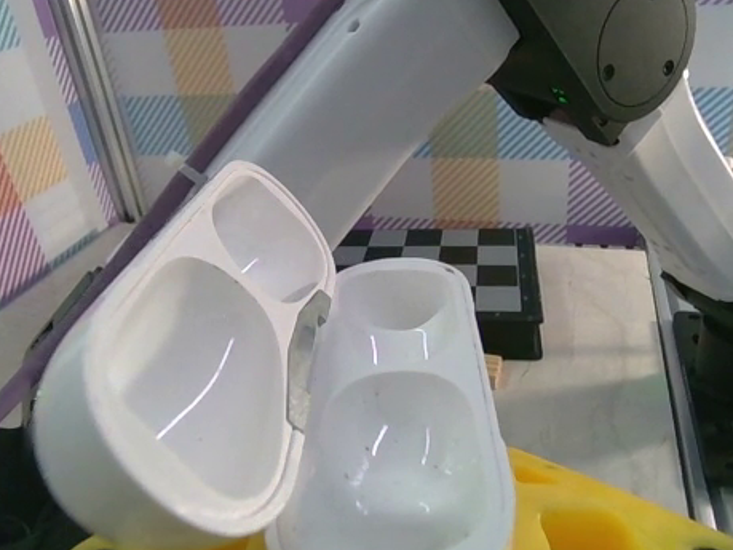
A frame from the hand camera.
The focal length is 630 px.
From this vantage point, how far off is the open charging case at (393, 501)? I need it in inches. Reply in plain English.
The z-distance from the camera to the open charging case at (393, 501) is 2.2 in.

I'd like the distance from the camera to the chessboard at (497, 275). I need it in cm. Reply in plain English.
The depth of the chessboard at (497, 275) is 60.8 cm.

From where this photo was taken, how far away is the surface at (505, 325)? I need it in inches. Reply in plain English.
Along the camera's viewing axis, the surface at (505, 325) is 21.5 in out.

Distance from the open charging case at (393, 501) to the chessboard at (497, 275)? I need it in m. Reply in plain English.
Between the chessboard at (497, 275) and the open charging case at (393, 501), the distance is 0.566 m.

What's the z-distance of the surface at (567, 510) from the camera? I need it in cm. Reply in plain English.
The camera sees the surface at (567, 510) at a depth of 6.8 cm.

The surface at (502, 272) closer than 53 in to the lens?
yes

